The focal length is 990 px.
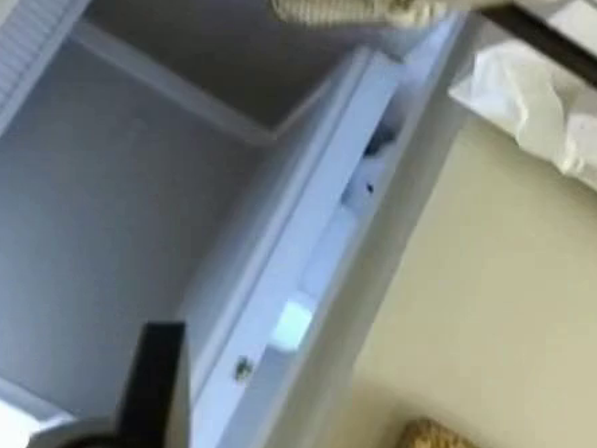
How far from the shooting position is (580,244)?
4.643 feet

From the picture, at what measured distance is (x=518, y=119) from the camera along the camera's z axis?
1295mm

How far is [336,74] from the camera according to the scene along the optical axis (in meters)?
2.544

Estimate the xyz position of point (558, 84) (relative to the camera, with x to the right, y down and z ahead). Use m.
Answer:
(0.311, -0.168, 1.193)

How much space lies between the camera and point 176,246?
2.841 meters

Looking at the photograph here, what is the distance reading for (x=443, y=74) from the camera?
1.409 metres

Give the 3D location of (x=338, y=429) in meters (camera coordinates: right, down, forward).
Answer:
(0.051, 0.266, 1.273)

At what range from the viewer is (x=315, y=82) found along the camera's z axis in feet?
8.672

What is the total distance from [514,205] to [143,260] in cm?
160.8

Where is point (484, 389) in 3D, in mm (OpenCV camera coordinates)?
(252, 225, 1344)

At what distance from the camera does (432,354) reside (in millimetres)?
1325

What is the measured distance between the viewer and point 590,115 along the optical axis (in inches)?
47.90

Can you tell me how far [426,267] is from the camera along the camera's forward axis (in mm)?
1333
